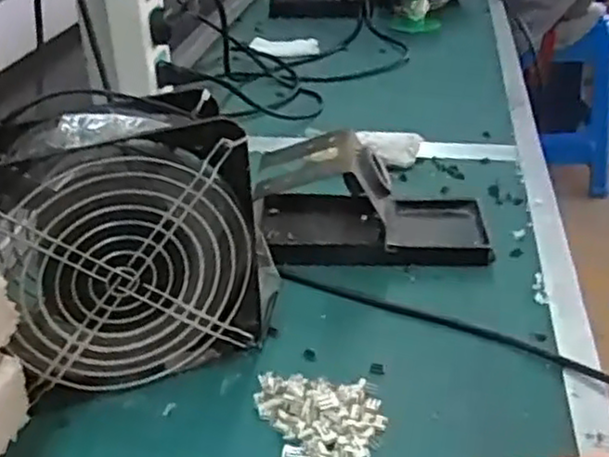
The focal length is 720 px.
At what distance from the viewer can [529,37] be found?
187.6cm

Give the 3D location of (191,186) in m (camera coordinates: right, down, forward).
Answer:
(-0.056, -0.021, 0.356)

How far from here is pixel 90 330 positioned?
1.227ft

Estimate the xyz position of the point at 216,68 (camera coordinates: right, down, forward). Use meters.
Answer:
(-0.107, -0.196, 0.868)

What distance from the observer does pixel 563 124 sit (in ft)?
6.77

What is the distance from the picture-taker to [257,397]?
38.6 cm

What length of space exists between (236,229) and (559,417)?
0.621 feet

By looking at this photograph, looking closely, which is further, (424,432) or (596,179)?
(596,179)

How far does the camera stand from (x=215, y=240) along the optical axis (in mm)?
378

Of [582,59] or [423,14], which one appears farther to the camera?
[582,59]

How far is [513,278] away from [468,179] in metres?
0.14

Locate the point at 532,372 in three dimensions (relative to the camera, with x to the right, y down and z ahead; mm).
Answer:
(123, 78, 407)

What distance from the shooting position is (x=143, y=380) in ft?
1.32

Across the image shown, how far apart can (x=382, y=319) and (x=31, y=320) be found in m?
0.21

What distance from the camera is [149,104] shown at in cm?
37.5

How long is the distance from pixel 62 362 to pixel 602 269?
1.59 metres

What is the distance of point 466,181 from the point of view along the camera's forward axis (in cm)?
59.5

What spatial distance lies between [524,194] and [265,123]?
0.24 m

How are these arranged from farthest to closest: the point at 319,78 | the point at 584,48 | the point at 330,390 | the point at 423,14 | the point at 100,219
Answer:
1. the point at 584,48
2. the point at 423,14
3. the point at 319,78
4. the point at 330,390
5. the point at 100,219

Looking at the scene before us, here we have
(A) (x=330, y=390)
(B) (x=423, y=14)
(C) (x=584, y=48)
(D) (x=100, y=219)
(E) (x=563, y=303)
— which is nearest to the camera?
(D) (x=100, y=219)

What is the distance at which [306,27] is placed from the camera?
103.6 cm

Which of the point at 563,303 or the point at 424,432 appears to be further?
the point at 563,303

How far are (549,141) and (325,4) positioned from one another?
118.1 cm
